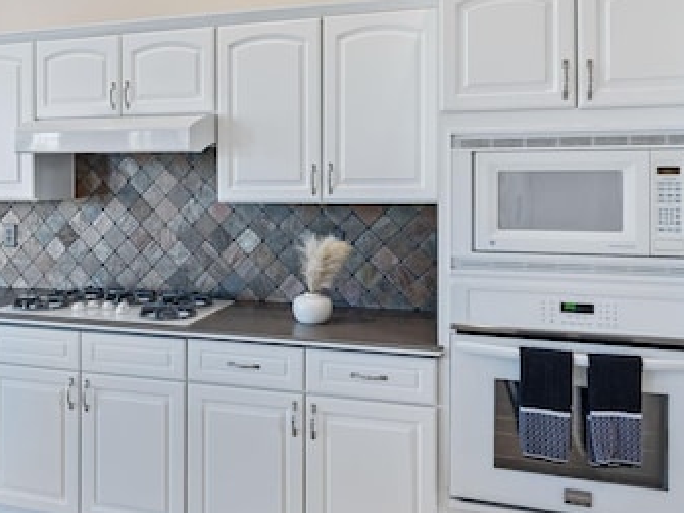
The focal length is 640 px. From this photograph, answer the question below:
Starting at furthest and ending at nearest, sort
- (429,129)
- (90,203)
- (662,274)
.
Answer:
1. (90,203)
2. (429,129)
3. (662,274)

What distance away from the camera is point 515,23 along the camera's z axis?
2.18 m

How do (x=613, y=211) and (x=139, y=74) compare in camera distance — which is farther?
(x=139, y=74)

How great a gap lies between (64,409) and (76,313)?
0.40 m

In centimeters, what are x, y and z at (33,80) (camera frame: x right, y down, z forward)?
(-149, -85, 286)

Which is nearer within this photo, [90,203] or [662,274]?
[662,274]

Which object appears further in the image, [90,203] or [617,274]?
[90,203]

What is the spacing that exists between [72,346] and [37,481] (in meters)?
0.61

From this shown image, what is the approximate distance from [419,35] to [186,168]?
52.7 inches

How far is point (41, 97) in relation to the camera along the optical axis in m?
2.86

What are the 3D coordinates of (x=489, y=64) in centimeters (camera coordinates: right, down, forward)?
(50, -67, 221)

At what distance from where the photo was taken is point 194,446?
255 centimetres

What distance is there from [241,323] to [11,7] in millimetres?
2257

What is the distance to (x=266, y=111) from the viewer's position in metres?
2.68

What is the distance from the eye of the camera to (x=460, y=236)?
228 cm

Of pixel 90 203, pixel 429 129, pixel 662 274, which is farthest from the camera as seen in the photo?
pixel 90 203

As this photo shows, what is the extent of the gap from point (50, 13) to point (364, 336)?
2.42 m

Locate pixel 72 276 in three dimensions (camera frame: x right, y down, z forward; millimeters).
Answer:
(-1459, 109, 3323)

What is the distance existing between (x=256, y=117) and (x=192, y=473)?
1.47 m

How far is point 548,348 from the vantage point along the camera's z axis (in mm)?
2235

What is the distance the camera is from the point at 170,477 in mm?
2581

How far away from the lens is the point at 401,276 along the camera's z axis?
9.85 ft

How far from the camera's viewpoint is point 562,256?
7.26 feet
